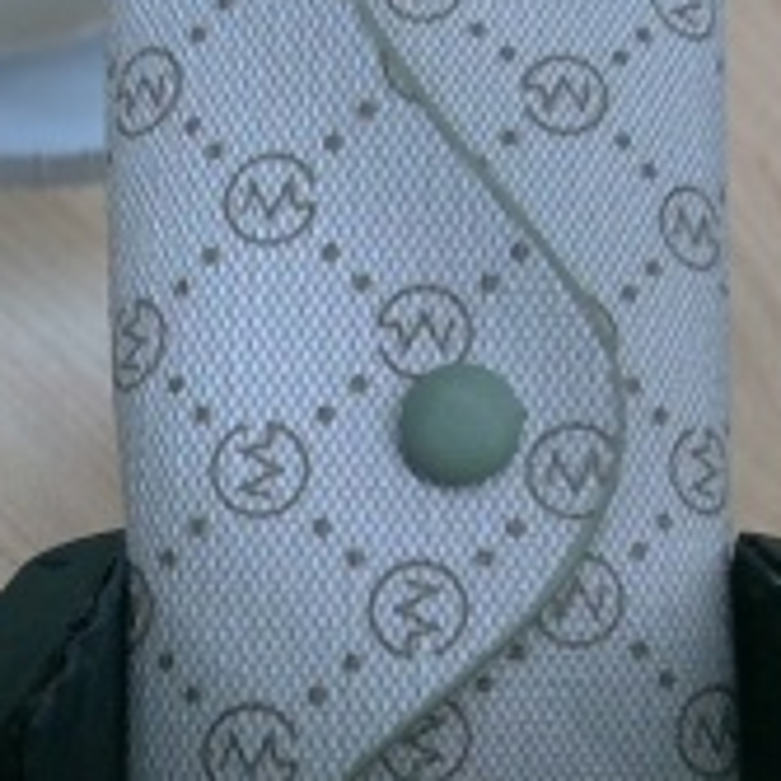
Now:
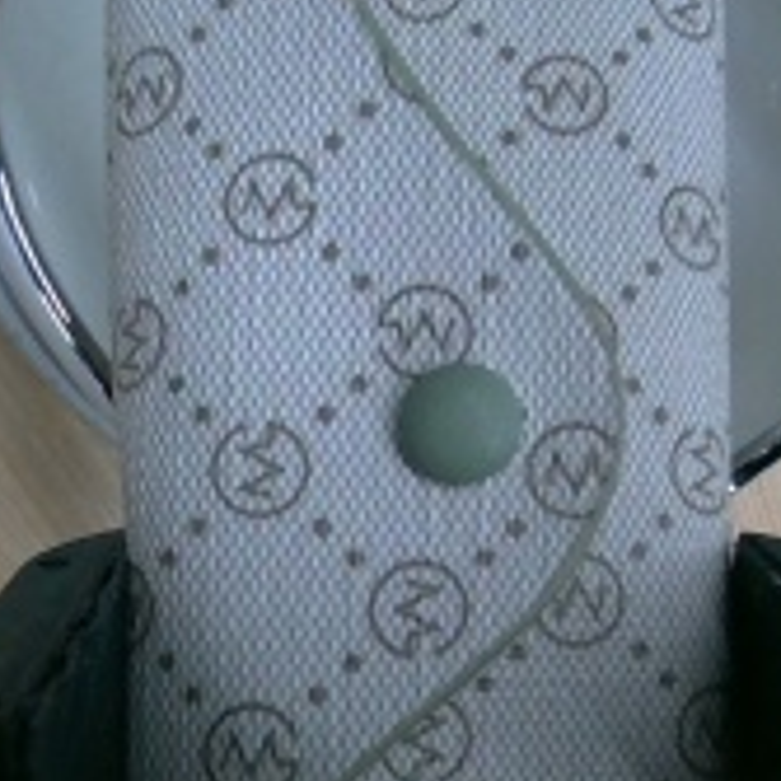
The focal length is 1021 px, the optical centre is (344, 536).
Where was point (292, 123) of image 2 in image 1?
moved
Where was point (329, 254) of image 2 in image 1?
moved
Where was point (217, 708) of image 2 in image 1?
moved
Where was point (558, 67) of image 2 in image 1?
moved
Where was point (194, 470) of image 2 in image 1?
moved
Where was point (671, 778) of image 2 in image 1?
moved
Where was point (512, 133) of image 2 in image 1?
moved
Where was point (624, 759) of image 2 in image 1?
moved
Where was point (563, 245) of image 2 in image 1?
moved
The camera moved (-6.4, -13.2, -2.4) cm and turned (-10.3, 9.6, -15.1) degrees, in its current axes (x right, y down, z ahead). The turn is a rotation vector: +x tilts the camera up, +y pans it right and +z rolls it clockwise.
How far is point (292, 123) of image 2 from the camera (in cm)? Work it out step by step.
Same point in image 1: it moved, so can't triangulate
Depth ≈ 8.0 cm
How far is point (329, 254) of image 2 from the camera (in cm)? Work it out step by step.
Same point in image 1: it moved, so can't triangulate
Depth ≈ 8.0 cm
